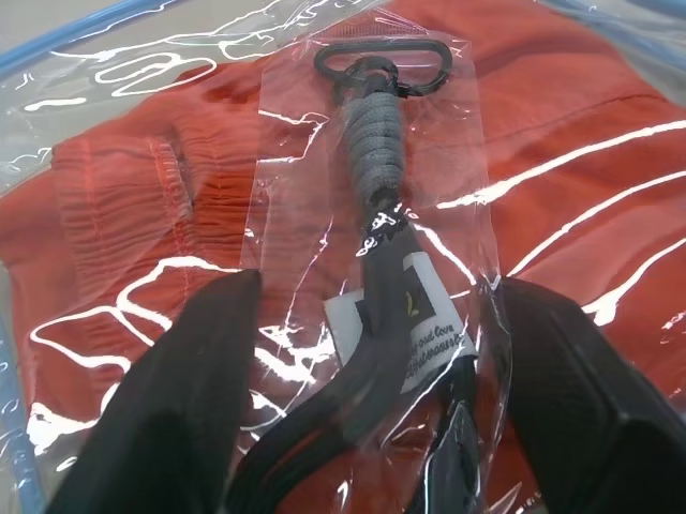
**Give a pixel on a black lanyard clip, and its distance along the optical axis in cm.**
376,66, 12.1 centimeters

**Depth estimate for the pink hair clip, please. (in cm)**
Not in frame.

